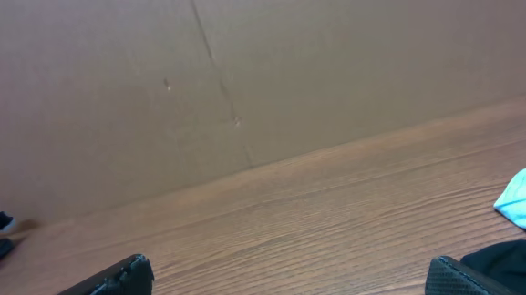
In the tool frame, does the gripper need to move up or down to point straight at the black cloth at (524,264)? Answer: down
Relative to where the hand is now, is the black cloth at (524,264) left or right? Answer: right
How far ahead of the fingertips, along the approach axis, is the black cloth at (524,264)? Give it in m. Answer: ~0.132 meters
